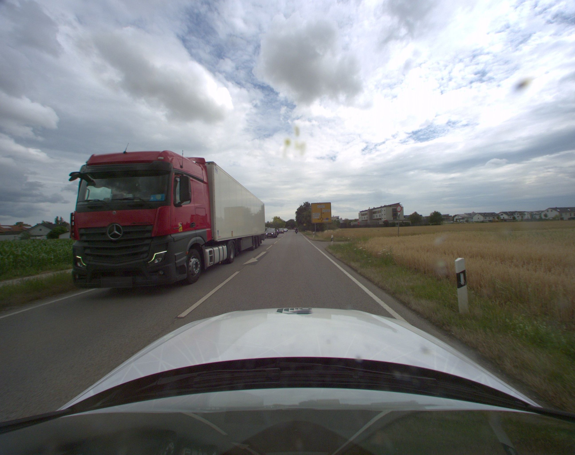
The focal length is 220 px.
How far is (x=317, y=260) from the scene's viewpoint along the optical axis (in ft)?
33.1

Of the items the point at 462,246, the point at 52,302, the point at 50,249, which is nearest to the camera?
the point at 52,302

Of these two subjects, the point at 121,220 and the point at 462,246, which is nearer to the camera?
the point at 121,220

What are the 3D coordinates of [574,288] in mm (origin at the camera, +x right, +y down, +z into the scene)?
(4362, 952, 3319)

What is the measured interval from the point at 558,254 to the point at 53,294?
12183 mm

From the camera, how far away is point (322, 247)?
1624 cm

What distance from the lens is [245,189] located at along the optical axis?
13.1 m

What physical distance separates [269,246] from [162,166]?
12.3 m

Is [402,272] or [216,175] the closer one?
[402,272]

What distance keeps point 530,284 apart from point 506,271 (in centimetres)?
40

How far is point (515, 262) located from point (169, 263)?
28.2 ft

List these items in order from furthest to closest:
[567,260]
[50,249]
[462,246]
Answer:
[50,249]
[462,246]
[567,260]

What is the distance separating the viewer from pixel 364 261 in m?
8.40

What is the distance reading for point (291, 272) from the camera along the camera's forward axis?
7151 millimetres

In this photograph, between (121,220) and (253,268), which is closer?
(121,220)

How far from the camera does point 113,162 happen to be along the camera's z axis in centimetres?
607

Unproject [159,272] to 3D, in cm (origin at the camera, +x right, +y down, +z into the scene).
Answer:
(-340, 116, 552)

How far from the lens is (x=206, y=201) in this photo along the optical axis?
7.39m

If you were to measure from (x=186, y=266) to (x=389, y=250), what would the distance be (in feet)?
26.1

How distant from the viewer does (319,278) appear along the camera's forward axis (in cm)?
641

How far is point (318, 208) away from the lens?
1489 inches

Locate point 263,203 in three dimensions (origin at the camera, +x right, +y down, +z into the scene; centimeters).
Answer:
(-269, -217, 2101)

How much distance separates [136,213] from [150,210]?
340 mm
